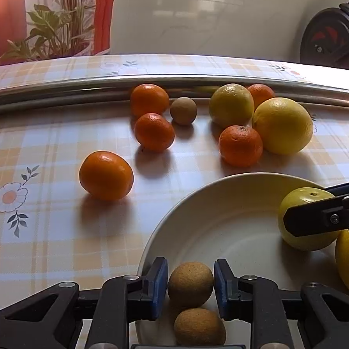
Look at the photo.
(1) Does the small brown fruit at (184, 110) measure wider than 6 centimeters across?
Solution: No
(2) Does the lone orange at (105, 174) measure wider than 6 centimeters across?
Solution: No
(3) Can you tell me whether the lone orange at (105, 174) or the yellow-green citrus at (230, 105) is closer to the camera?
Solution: Going with the lone orange.
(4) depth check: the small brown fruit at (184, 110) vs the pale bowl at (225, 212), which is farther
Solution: The small brown fruit is the farther one.
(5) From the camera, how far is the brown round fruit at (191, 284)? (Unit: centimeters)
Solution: It's 14.2 centimeters away.
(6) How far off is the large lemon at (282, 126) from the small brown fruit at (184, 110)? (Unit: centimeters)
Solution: Around 9.5 centimeters, point to point.
